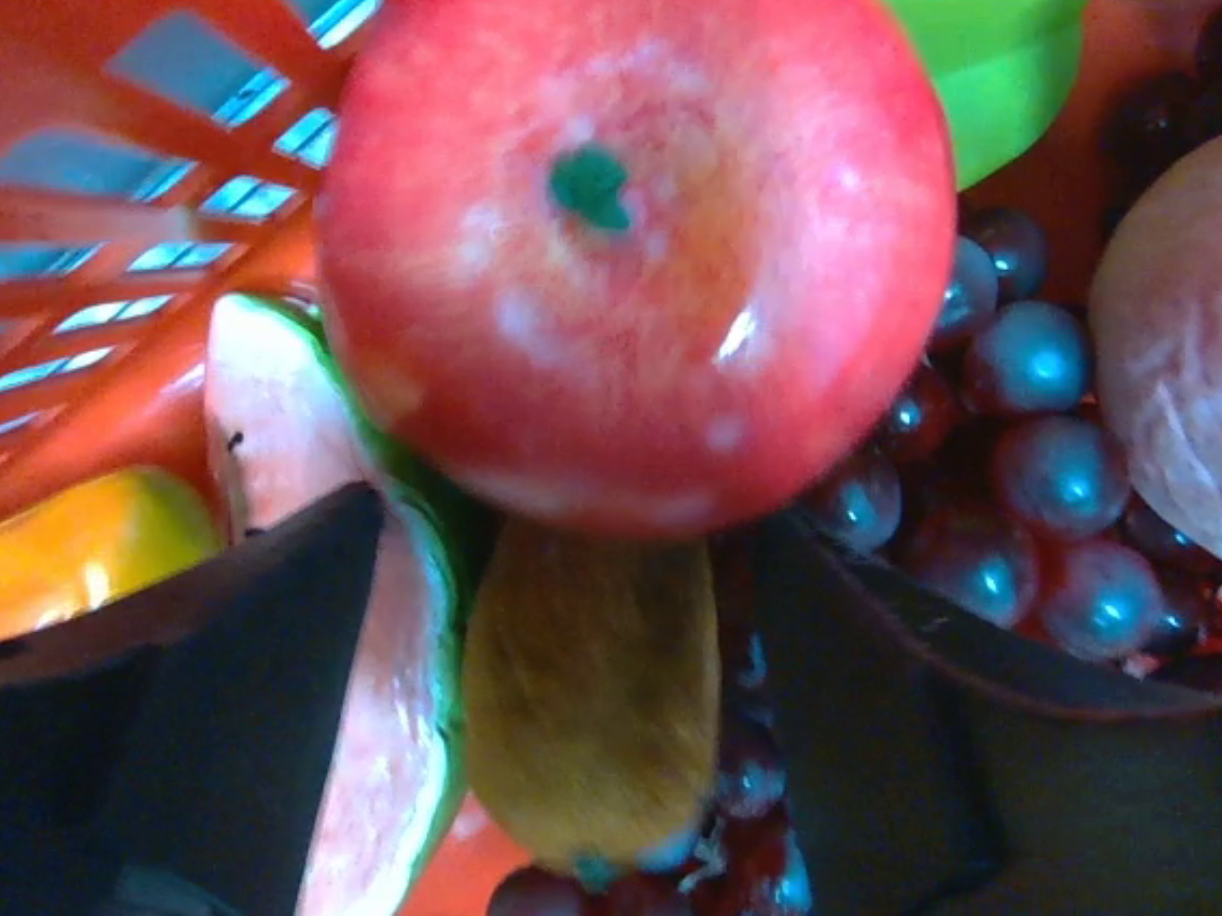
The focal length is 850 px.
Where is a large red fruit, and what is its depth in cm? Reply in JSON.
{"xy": [634, 214], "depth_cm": 7.3}
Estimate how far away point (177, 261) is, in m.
0.129
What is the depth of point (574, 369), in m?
0.078
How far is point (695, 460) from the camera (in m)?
0.084
